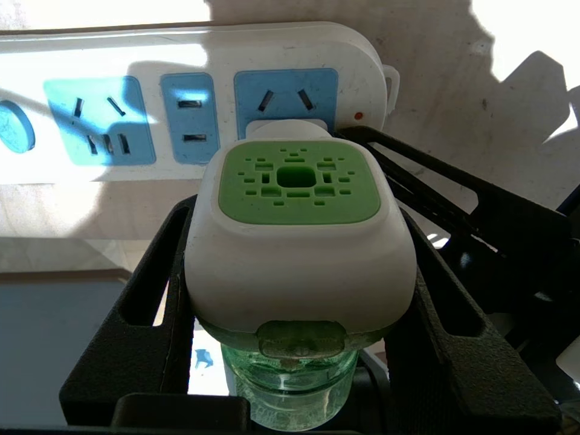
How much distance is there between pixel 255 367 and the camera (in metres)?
0.099

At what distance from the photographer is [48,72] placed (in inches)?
5.49

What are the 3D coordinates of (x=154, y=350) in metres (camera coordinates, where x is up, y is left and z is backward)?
(-0.025, 0.026, -0.071)

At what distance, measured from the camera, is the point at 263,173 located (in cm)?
9.1

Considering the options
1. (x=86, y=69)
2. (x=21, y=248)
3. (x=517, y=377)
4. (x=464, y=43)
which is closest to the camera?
(x=517, y=377)

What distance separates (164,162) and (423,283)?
116 millimetres

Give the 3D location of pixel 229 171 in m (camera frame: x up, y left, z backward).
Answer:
(0.011, 0.014, -0.091)

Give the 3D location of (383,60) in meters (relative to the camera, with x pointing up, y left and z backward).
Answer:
(0.068, -0.040, -0.176)

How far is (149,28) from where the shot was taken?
0.505 ft

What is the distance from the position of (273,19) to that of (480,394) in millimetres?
150

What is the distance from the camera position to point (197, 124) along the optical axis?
0.154m

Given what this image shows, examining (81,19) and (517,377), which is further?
(81,19)

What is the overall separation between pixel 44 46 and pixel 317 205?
0.128m

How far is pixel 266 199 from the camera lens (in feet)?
0.275

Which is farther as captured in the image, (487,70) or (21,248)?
(21,248)

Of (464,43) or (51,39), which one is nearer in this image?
(51,39)

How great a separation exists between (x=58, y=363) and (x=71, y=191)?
1.033 m

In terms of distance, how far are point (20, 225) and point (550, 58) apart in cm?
27.7

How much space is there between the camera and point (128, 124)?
15.3 centimetres

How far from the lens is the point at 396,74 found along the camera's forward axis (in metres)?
0.172

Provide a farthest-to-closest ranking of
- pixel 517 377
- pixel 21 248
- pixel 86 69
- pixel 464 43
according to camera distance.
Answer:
pixel 21 248 → pixel 464 43 → pixel 86 69 → pixel 517 377

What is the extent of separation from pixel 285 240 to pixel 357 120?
9.4 cm

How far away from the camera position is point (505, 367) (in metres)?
0.073
